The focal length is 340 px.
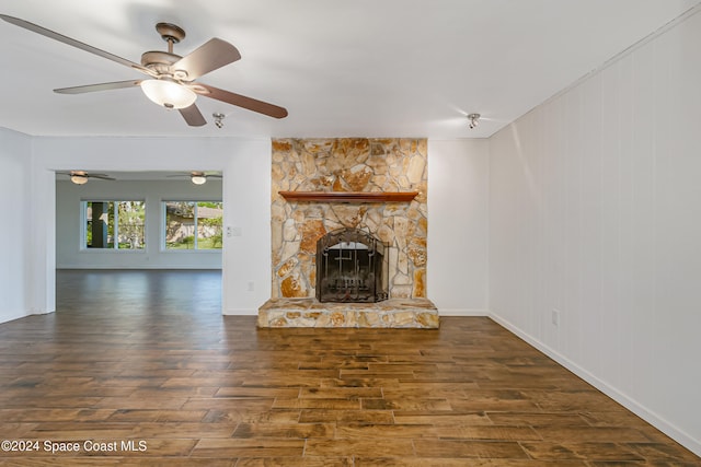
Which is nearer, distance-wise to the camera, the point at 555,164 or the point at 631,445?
the point at 631,445

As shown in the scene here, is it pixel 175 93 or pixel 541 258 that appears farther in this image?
pixel 541 258

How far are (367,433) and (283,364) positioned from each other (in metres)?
1.13

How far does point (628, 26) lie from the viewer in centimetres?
193

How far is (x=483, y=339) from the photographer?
135 inches

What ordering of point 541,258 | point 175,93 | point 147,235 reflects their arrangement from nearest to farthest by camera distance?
point 175,93
point 541,258
point 147,235

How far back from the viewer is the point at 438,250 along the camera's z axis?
4.39m

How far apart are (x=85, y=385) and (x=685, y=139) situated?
13.2 ft

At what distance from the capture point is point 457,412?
2.07m

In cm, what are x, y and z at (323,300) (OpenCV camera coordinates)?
(-33, 82, 417)

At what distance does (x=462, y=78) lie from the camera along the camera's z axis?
2621mm

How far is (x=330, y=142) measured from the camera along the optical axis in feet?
14.3

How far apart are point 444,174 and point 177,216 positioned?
786 cm

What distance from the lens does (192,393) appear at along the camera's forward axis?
2.30 metres

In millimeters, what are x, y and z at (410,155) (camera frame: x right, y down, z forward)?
(768, -1000, 4359)

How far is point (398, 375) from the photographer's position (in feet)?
8.43

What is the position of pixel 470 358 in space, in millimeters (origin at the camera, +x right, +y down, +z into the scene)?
(1038, 1081, 2936)

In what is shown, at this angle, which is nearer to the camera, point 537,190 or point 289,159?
point 537,190

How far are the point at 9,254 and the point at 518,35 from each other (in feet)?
18.9

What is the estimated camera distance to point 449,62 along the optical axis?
238 cm

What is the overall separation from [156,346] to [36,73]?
2.42 m

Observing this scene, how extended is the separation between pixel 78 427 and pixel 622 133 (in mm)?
3740

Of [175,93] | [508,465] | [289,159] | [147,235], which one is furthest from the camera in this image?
[147,235]
